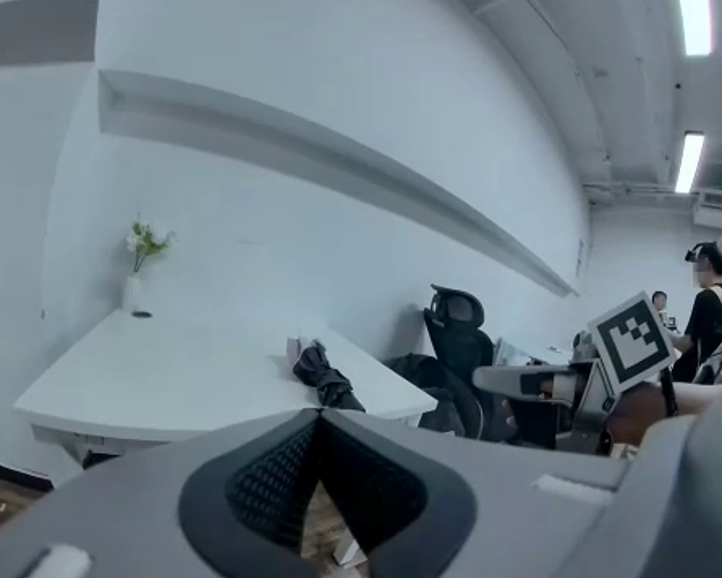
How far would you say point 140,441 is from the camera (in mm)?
223

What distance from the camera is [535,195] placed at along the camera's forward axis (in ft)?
5.642

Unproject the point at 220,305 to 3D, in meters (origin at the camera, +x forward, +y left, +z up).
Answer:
(0.767, 0.489, -0.058)

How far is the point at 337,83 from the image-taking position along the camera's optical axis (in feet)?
2.330

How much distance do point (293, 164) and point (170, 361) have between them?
768 mm

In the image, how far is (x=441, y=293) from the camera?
3.651 ft

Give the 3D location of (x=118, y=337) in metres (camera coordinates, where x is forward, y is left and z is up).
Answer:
(0.392, 0.551, -0.116)

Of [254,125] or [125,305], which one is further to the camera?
[254,125]

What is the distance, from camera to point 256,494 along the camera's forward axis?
58 mm

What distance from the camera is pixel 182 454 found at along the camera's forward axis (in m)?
0.056

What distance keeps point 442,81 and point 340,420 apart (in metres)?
1.484

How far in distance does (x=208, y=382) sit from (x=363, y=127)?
3.011ft

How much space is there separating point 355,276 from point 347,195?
1.132 feet

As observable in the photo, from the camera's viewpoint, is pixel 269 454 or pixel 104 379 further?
pixel 104 379

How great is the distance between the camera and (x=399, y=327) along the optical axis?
1.275m

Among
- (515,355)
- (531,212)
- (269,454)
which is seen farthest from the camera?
(515,355)

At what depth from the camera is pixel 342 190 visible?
3.133ft

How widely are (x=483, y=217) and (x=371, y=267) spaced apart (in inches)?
30.02

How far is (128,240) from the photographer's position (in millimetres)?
467

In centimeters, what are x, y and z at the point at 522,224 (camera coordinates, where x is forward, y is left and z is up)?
(160.9, -115.4, 45.0)

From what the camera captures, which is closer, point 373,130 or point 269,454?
point 269,454

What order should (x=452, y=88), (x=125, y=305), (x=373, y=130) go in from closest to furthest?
(x=125, y=305)
(x=373, y=130)
(x=452, y=88)

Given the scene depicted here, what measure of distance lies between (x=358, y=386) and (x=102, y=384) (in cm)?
51.0
